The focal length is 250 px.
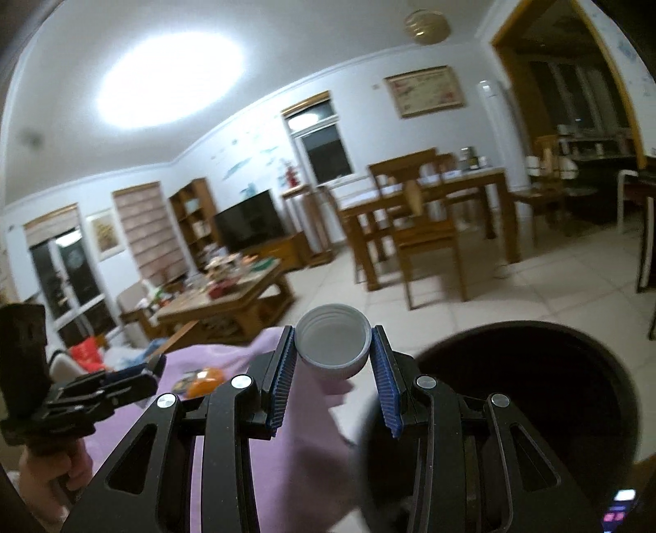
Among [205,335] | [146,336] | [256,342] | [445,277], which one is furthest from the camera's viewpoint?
[146,336]

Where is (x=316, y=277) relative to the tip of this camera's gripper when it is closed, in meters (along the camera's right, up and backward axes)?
(-0.161, 0.004, -2.929)

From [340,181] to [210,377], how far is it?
11.615ft

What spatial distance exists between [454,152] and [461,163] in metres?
1.218

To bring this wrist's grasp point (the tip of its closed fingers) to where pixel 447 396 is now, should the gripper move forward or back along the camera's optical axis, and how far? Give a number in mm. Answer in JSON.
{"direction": "back", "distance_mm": 59}

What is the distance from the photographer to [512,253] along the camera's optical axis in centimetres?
168.1

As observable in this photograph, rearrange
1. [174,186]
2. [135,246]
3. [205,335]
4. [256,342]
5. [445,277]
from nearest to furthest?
[256,342]
[205,335]
[445,277]
[135,246]
[174,186]

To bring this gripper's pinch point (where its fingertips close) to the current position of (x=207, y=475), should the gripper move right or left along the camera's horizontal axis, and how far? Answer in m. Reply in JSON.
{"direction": "left", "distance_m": 0.031}

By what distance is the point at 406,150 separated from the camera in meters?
3.077

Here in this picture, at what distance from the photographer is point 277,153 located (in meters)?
3.516

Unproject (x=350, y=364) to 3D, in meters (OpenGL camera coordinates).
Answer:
(0.009, -0.038, -0.104)

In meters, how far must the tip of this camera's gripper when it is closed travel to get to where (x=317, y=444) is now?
0.181

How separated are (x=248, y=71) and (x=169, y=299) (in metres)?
3.223

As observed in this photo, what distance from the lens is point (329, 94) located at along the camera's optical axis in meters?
2.973

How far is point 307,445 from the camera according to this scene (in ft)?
0.706

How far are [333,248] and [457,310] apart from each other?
2.503 meters

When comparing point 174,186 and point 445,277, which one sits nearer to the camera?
point 445,277

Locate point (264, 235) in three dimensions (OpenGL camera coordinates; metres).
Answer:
(-0.968, 0.589, -3.674)

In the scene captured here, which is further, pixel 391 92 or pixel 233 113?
pixel 233 113

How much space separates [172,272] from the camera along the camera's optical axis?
383.5 centimetres

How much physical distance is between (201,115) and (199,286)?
2.588 metres

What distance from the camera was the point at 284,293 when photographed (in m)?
2.552

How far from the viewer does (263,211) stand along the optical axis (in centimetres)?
354.9

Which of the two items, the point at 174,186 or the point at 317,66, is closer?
the point at 317,66

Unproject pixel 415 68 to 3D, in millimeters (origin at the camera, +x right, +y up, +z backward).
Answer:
(1188, 2860, -2486)

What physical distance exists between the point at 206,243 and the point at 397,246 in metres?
3.693

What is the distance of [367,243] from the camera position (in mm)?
2117
